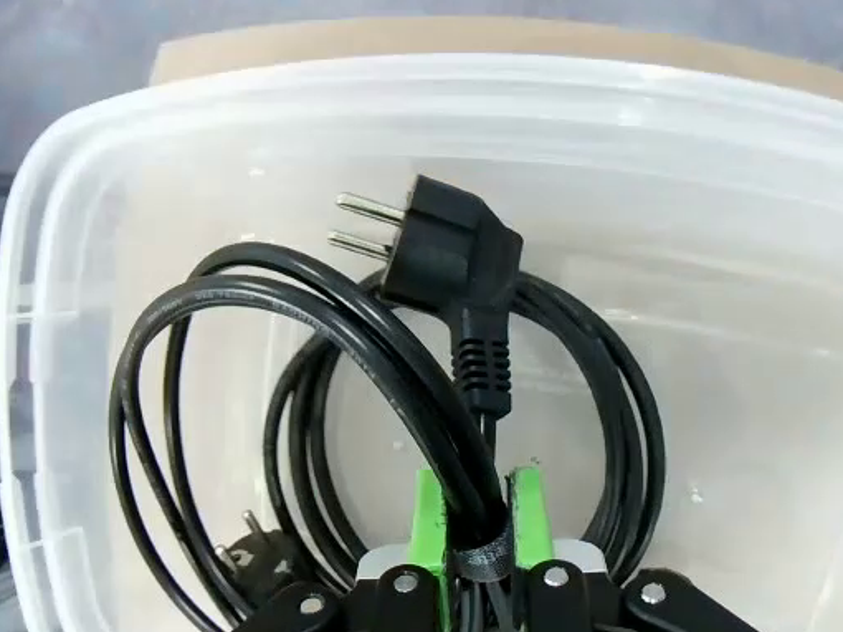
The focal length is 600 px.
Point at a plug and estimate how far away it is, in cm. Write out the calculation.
Pixel: (450, 258)
Opposite edges: (418, 309), (511, 230)
Apparent span = √((511 - 418)² + (309 - 230)²) = 122 px
Actual span ≈ 3.4 cm
Distance = focal length × actual span / apparent span = 600 × 3.4 / 122 = 16.7 cm
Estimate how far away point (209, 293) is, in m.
0.14
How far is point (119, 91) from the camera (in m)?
1.37
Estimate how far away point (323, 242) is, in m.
0.23
